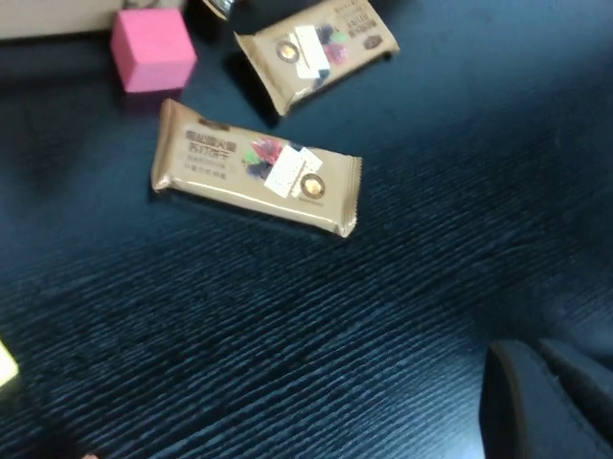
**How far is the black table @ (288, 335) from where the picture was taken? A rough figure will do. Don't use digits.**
thirty-six centimetres

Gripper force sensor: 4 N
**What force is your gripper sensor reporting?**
My gripper force sensor reads 4 N.

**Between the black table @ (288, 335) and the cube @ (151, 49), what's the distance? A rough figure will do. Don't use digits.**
twenty centimetres

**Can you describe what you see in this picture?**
Two gold-coloured snack packets and a pink block lie on a dark wood-grain surface, with a few other objects partly visible at the edges.

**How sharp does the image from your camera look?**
Slightly soft and blurry

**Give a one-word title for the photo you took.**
Snacks

